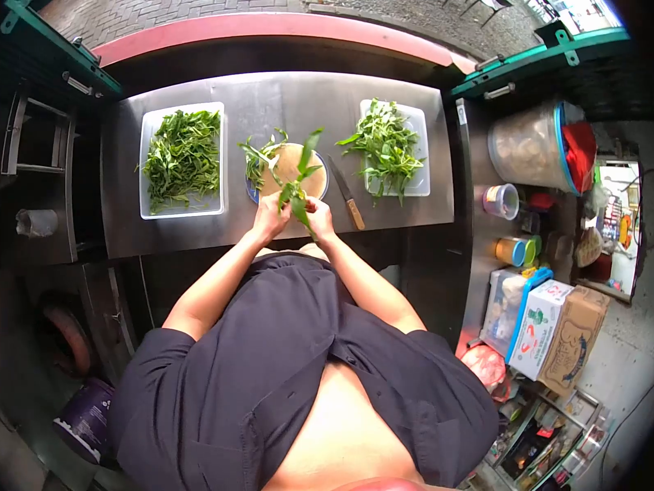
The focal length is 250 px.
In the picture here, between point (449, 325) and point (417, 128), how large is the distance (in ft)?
3.16

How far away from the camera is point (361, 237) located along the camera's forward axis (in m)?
1.36

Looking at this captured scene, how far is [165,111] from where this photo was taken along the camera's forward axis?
0.61 m

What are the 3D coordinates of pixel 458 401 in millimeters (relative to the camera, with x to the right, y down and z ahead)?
(148, 169, 208)

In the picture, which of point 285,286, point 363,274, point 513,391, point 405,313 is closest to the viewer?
point 285,286

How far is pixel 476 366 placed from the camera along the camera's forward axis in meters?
1.02

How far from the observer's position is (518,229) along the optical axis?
41.29 inches

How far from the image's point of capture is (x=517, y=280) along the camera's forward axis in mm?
897

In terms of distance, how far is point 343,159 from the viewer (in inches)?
32.57

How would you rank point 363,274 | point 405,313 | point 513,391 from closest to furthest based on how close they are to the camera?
point 405,313 → point 363,274 → point 513,391

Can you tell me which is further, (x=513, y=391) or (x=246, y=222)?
(x=513, y=391)

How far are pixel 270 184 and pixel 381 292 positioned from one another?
18.62 inches

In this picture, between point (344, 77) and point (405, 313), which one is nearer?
point (405, 313)

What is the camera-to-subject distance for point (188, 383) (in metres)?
0.18

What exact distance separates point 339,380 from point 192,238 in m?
0.74

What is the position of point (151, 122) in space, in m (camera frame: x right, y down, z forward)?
(-0.565, -0.407, 0.601)

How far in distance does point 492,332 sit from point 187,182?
4.834ft

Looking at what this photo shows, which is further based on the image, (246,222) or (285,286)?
(246,222)

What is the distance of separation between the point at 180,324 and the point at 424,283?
1348 mm

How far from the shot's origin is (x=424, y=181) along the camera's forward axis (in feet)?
2.96

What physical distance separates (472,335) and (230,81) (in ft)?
5.07

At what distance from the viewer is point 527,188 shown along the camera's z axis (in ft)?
3.06

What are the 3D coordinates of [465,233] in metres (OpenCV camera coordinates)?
(0.631, -0.051, 1.019)
